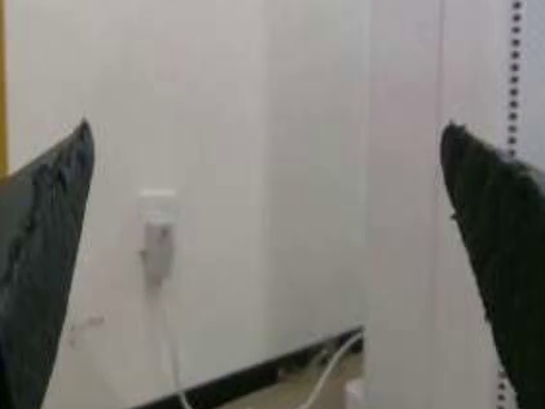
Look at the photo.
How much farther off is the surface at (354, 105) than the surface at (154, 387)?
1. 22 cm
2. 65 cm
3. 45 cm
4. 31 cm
4
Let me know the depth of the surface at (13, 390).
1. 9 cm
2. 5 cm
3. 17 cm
1
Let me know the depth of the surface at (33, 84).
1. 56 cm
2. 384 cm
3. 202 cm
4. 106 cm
4
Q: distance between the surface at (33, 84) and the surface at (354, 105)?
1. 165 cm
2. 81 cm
2
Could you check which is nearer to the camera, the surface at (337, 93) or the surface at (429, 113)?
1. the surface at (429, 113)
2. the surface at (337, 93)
1
